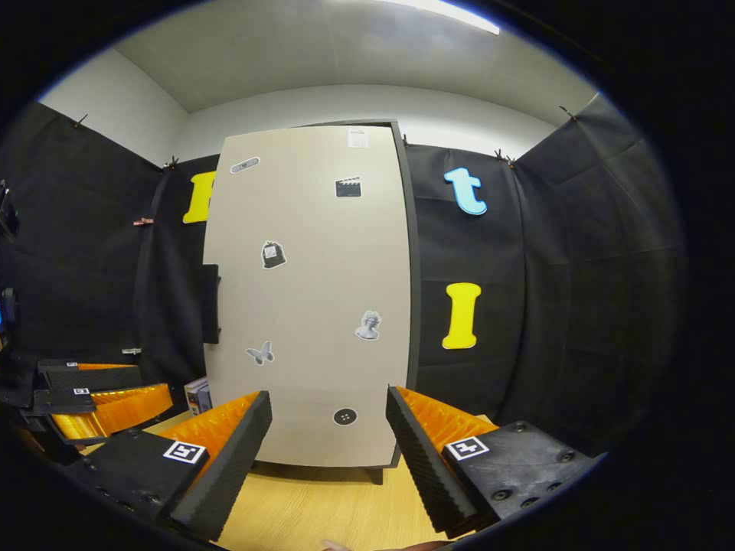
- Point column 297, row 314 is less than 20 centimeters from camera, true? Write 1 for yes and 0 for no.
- 0
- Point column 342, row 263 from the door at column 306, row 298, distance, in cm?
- Somewhere around 8.2 centimeters.
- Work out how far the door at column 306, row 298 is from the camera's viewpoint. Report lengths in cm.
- About 36.0 centimeters.
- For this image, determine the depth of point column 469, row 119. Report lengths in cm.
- I'd estimate 118.2 centimeters.
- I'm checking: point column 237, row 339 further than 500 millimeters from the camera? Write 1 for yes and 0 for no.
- 0
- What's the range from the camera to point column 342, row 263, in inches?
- 14.5 inches.
